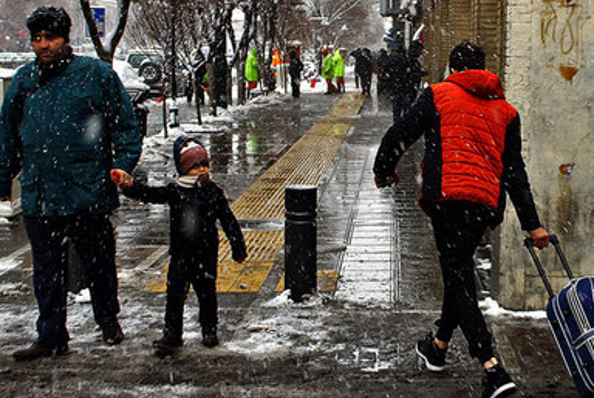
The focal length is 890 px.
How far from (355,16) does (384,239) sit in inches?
2731

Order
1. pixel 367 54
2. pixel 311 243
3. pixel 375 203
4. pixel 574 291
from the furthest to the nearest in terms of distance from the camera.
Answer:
pixel 367 54, pixel 375 203, pixel 311 243, pixel 574 291

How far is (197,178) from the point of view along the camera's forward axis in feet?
16.7

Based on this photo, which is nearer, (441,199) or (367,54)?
(441,199)

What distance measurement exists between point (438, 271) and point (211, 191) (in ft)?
8.58

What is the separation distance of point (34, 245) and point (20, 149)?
1.80 ft

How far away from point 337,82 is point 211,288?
34165 millimetres

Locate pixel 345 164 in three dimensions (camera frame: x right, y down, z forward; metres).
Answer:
(0.76, -0.53, 13.79)

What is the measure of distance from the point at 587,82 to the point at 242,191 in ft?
20.5

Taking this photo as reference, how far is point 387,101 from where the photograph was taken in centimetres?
2925

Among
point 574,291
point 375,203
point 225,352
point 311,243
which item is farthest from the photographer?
point 375,203

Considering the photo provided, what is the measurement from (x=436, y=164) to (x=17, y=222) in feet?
20.1

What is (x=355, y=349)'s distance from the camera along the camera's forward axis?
5286mm

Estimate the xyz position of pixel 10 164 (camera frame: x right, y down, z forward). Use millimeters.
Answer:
(-1610, -193, 5047)

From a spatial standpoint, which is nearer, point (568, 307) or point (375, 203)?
point (568, 307)

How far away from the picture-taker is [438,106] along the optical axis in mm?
4435

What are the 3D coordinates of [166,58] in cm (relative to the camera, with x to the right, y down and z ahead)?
(-391, -422, 2660)

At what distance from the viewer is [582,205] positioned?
19.3 ft

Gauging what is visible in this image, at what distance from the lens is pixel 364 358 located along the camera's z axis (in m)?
5.12

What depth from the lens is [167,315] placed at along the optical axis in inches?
208

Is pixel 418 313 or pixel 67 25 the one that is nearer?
pixel 67 25

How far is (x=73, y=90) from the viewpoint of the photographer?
193 inches

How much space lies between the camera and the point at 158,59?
38171 mm
